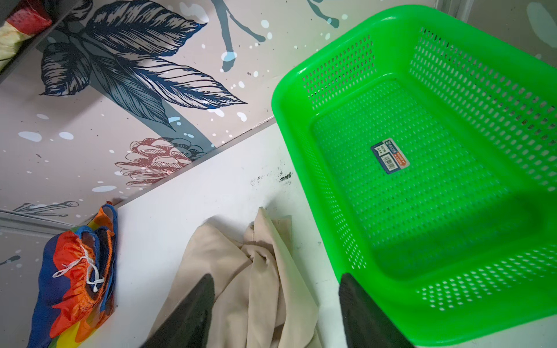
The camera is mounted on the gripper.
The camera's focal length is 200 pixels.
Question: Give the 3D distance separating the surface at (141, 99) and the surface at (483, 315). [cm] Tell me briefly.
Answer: Best guess: 56.8 centimeters.

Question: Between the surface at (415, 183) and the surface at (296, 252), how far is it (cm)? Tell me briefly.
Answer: I'd say 20.0 centimeters.

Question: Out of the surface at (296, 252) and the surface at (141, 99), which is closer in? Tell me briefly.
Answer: I'd say the surface at (296, 252).

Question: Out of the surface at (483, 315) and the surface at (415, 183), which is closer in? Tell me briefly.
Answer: Going with the surface at (483, 315).

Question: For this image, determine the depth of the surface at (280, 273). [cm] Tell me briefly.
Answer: Roughly 27.6 centimeters.

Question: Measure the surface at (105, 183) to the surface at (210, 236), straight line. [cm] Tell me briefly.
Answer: It's about 42.4 centimeters.

